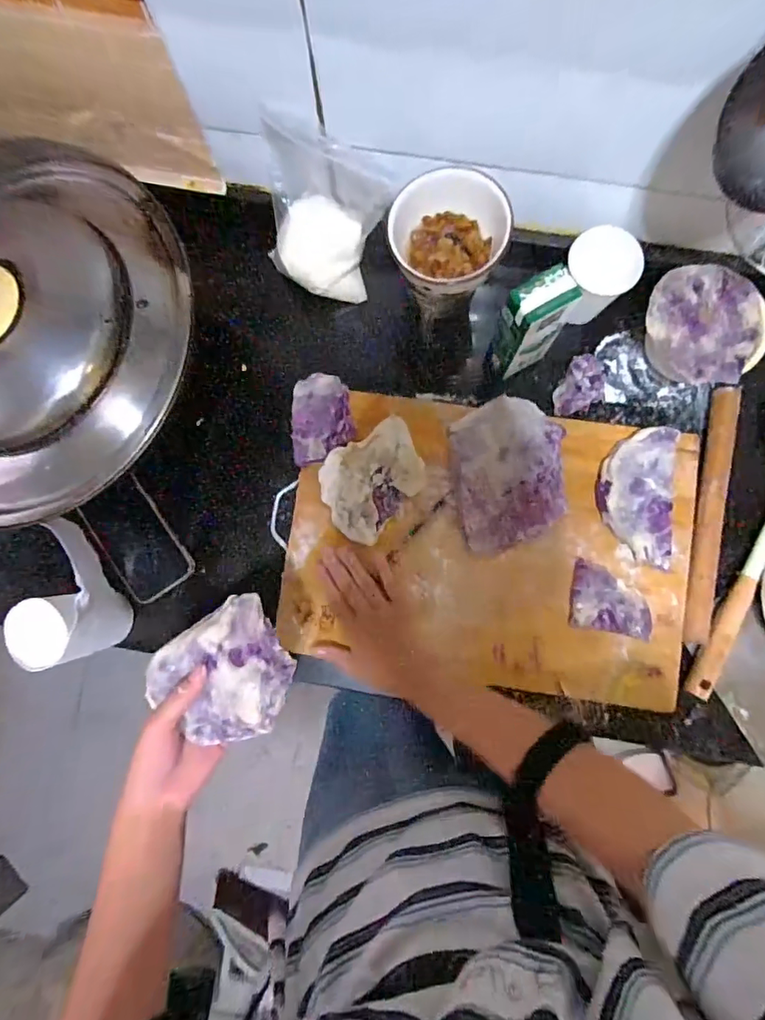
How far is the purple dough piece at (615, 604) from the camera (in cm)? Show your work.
Edge pixels: (568, 598), (651, 614)
Real span: about 8.9 cm
Span in pixels = sqrt((651 - 568)^2 + (614 - 598)^2) = 85 px
Focal length: about 490 px
Distance from the camera = focal length * real span / span in pixels = 490 * 8.9 / 85 = 51.3 cm
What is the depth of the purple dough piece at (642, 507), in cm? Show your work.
Edge pixels: (656, 427), (647, 565)
Real span: about 14.8 cm
Span in pixels = sqrt((656 - 647)^2 + (565 - 427)^2) = 138 px
Distance from the camera = focal length * real span / span in pixels = 490 * 14.8 / 138 = 52.6 cm
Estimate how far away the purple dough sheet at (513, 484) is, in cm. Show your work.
Edge pixels: (502, 395), (502, 552)
Real span: about 17.2 cm
Span in pixels = 552 - 395 = 157 px
Distance from the camera = focal length * real span / span in pixels = 490 * 17.2 / 157 = 53.7 cm
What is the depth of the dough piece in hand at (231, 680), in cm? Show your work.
Edge pixels: (149, 708), (269, 619)
Real span: about 12.2 cm
Span in pixels = sqrt((269 - 149)^2 + (708 - 619)^2) = 149 px
Distance from the camera = focal length * real span / span in pixels = 490 * 12.2 / 149 = 40.1 cm
